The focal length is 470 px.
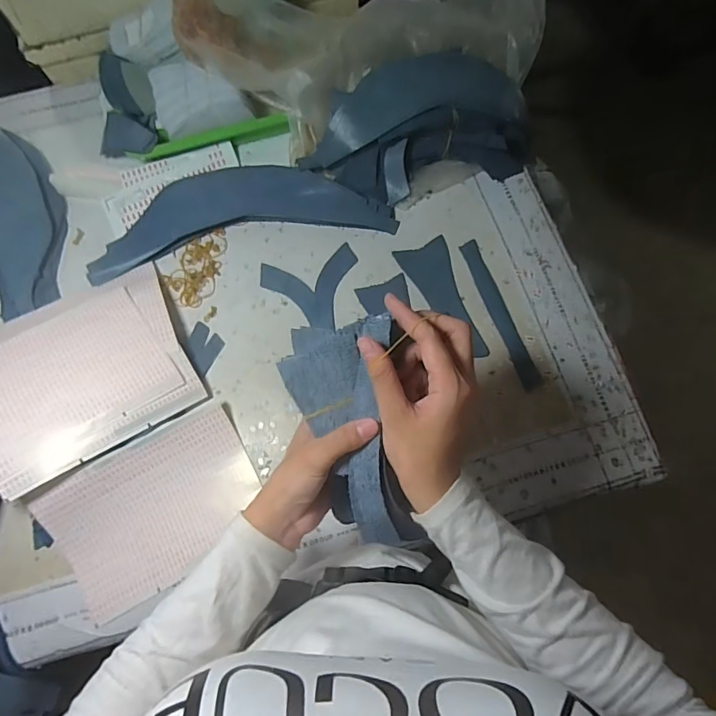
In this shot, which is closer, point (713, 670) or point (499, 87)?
point (499, 87)

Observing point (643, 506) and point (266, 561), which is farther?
point (643, 506)

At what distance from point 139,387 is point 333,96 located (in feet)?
1.30

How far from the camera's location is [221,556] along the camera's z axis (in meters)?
0.34

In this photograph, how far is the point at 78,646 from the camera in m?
0.46

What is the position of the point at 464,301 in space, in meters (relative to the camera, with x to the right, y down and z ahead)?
(0.126, -0.067, 0.559)

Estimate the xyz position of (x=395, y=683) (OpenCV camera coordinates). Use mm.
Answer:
(16, 142, 206)

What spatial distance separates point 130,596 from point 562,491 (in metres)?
0.45

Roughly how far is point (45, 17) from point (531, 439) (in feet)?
2.56

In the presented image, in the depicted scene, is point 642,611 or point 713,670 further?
point 642,611

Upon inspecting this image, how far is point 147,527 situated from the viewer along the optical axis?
0.49 meters

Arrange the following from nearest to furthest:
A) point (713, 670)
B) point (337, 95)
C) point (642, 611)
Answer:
point (337, 95) < point (713, 670) < point (642, 611)

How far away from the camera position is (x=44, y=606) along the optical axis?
0.47 metres

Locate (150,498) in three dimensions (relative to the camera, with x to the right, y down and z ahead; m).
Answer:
(-0.215, 0.145, 0.489)

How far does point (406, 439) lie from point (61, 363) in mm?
389

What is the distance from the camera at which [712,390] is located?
1.46m

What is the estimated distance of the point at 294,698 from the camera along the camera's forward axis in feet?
0.65

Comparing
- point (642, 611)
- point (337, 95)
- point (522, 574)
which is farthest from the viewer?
point (642, 611)

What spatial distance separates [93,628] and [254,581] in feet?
0.81

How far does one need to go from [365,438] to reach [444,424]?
55 mm

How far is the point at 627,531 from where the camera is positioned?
59.49 inches

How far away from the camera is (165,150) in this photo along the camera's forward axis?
1.960ft

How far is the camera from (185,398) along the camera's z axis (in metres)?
0.51
